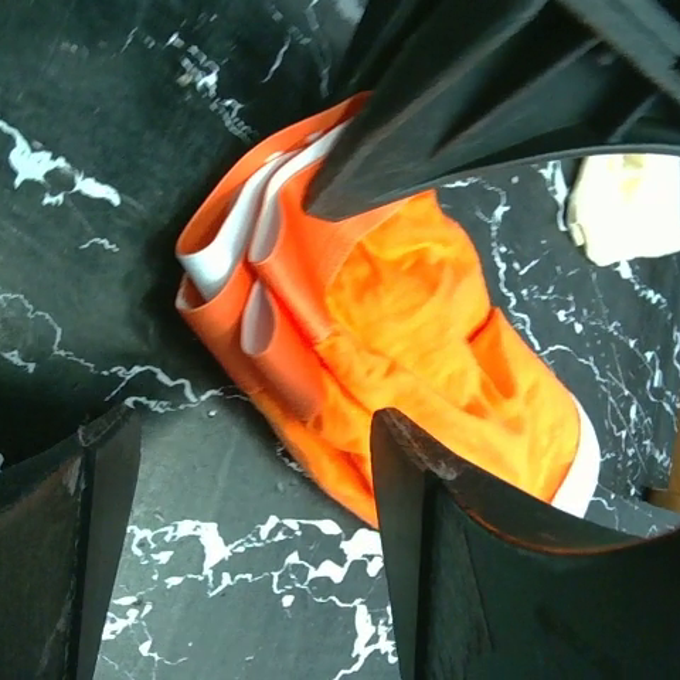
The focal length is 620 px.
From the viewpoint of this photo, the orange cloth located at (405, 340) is seven inches away.
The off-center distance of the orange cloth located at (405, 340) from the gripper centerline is two inches to the right.
